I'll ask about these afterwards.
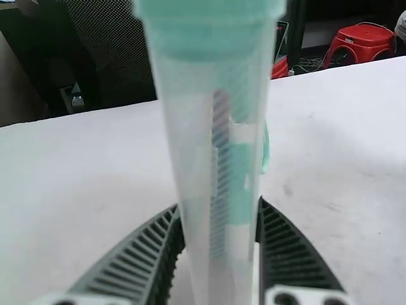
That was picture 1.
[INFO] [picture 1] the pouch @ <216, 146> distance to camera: 0.12 meters.
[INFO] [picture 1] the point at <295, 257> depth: 0.12 meters.
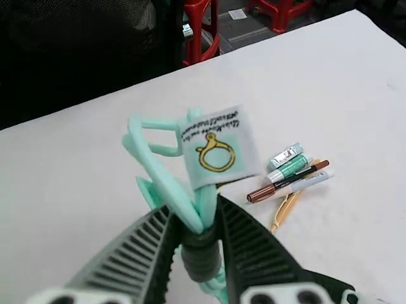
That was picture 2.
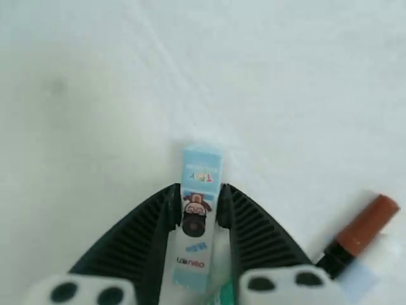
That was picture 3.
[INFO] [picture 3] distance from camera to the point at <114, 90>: 0.14 meters.
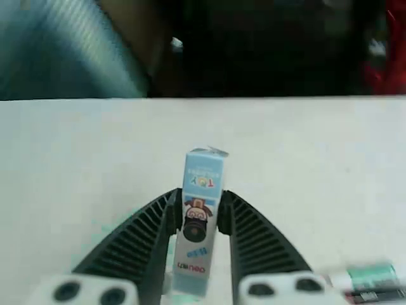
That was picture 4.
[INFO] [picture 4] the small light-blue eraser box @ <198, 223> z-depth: 0.13 meters.
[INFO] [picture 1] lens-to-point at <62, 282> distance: 0.25 meters.
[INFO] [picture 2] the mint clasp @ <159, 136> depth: 0.43 meters.
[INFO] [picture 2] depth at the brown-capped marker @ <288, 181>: 0.40 meters.
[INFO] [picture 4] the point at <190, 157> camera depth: 0.13 meters.
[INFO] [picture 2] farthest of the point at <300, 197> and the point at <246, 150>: The point at <300, 197>.
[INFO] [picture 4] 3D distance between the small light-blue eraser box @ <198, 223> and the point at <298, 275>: 0.06 meters.
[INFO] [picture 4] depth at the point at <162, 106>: 0.49 meters.
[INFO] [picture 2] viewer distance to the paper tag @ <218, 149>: 0.11 meters.
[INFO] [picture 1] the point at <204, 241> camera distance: 0.16 meters.
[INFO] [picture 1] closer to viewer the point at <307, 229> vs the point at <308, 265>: The point at <308, 265>.
